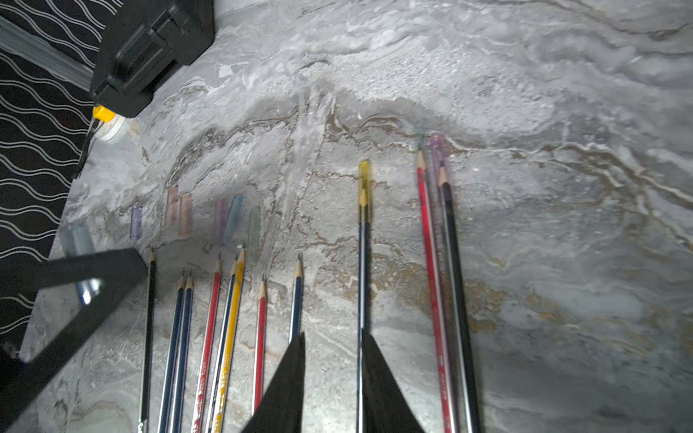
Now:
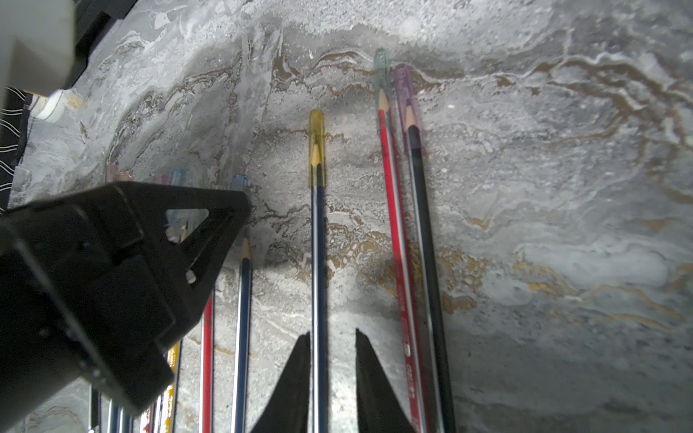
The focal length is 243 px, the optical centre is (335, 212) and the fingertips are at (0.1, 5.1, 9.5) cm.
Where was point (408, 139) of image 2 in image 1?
[442, 192]
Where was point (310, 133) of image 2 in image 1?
[358, 178]
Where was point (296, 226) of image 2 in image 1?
[343, 253]
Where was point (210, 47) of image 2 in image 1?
[270, 99]
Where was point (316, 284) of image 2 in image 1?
[362, 303]
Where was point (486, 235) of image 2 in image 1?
[503, 272]
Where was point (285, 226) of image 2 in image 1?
[333, 252]
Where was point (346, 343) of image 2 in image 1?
[386, 353]
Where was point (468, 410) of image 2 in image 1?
[489, 412]
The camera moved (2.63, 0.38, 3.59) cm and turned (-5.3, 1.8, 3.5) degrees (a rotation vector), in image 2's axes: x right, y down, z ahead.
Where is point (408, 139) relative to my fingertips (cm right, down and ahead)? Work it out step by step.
In image 1: (442, 192)
Lens distortion: small
With the camera's turn undone = (442, 192) rotated by (5.3, -1.8, -3.5) degrees = (432, 163)
Disparity in x = 432 - 408 = 24 px
Pixels from centre = 432 - 335 = 97 px
Depth = (focal length * move right - pixels from centre * move ahead) / disparity = (243 * 2.63 - 97 * 3.59) / 24 = (639.09 - 348.23) / 24 = 290.86 / 24 = 12.1 cm
Right of the camera: about 3.7 cm
Down from the camera: about -3.4 cm
Offset = (right, down, depth) - fingertips = (3.7, -3.4, 12.1) - (0.1, 5.1, 9.5) = (3.6, -8.5, 2.6) cm
Between the fingers? no
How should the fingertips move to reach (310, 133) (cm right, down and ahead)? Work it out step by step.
In image 1: (358, 178)
Lens distortion: small
With the camera's turn undone = (358, 178) rotated by (5.3, -1.8, -3.5) degrees = (348, 154)
Disparity in x = 348 - 310 = 38 px
Pixels from centre = 348 - 335 = 13 px
Depth = (focal length * move right - pixels from centre * move ahead) / disparity = (243 * 2.63 - 13 * 3.59) / 38 = (639.09 - 46.67) / 38 = 592.42 / 38 = 15.6 cm
Right of the camera: about -1.6 cm
Down from the camera: about -4.7 cm
Offset = (right, down, depth) - fingertips = (-1.6, -4.7, 15.6) - (0.1, 5.1, 9.5) = (-1.7, -9.8, 6.1) cm
Between the fingers? no
